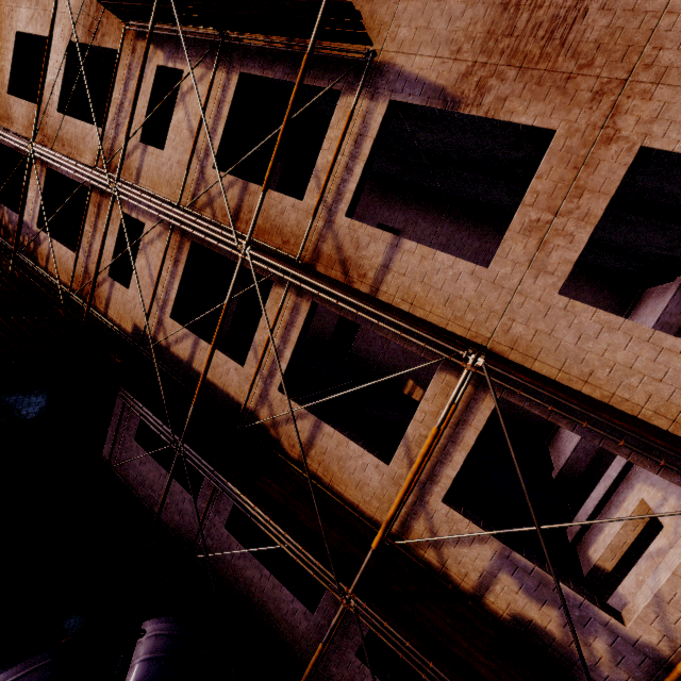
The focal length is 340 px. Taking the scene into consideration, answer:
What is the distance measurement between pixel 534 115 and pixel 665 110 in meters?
1.57

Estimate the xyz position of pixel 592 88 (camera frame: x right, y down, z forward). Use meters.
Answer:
(3.63, -3.63, 4.91)

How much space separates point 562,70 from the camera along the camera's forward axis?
5.07m

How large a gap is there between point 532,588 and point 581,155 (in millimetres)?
6743

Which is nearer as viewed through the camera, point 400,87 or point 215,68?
point 400,87

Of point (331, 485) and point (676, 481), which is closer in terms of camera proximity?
point (676, 481)

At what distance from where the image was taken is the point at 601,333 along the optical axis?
16.3ft

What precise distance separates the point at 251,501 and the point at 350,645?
4.11m

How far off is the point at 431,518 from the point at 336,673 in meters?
4.31

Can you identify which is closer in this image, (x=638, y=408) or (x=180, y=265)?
(x=638, y=408)

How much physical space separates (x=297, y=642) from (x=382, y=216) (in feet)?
47.1

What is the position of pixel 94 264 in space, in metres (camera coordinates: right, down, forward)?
(-7.82, -2.42, 10.81)

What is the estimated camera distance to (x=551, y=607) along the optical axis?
17.6 feet

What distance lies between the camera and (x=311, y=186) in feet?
23.3

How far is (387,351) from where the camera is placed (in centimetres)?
1486

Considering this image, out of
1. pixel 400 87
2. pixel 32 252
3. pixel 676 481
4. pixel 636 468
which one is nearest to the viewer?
pixel 676 481

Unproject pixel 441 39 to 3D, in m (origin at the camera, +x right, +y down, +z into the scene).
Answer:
(1.72, -5.15, 5.83)

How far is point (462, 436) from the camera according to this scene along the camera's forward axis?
589cm

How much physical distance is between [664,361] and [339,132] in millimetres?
6601

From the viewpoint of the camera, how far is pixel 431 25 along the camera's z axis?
5.89m

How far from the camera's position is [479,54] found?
18.3 feet

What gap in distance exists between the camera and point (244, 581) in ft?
27.4

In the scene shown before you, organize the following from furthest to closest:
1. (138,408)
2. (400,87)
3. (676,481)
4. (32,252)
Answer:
(32,252)
(138,408)
(400,87)
(676,481)
